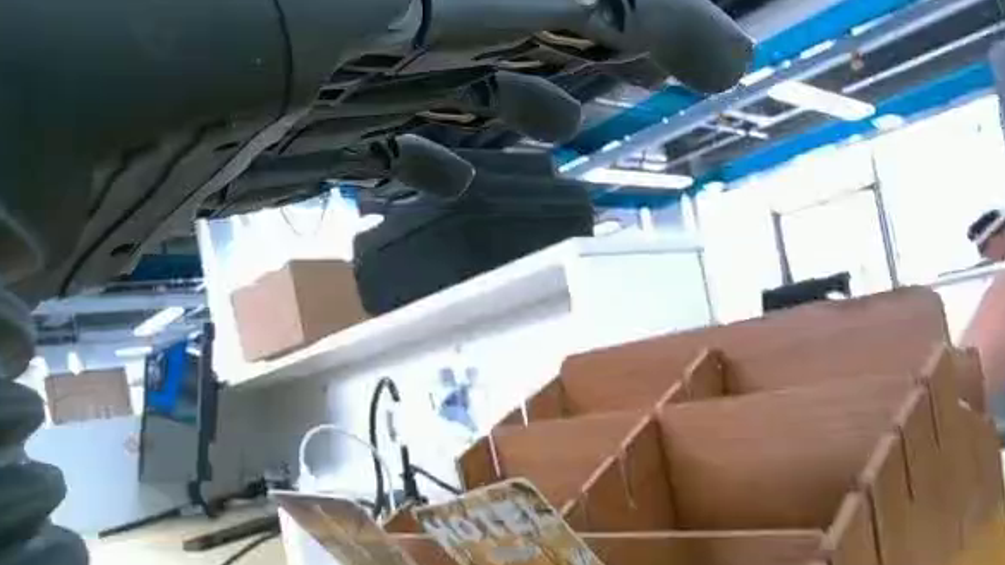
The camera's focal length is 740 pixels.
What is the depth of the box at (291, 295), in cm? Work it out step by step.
Physical size ≈ 11.4 cm
Opposite edges: (282, 267), (308, 343)
Size in pixels = √((308 − 282)² + (343 − 267)²) = 80 px
Distance = focal length × physical size / size in pixels = 740 × 11.4 / 80 = 105.5 cm
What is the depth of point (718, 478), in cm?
27.2
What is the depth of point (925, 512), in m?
0.202
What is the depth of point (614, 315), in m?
0.670
